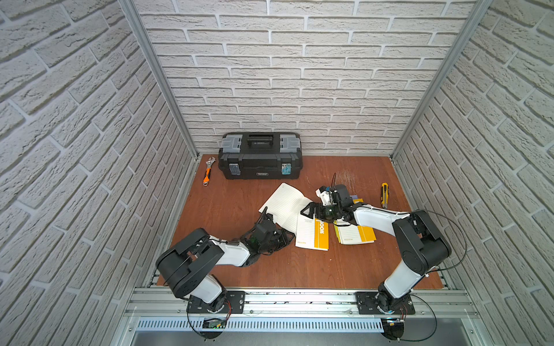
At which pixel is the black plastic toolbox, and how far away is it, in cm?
(242, 155), 98.0 cm
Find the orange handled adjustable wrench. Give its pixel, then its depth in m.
(207, 176), 1.108 m
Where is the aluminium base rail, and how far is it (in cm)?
(269, 318), 73.1 cm
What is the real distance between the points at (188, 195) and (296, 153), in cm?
58.4
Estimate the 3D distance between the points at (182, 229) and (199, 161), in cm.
42.1
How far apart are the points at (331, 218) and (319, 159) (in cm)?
47.3
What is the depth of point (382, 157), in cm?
123.3
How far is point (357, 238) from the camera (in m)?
0.883
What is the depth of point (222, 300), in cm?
66.9
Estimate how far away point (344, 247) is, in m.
0.887
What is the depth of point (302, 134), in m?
1.158
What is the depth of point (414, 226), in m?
0.537
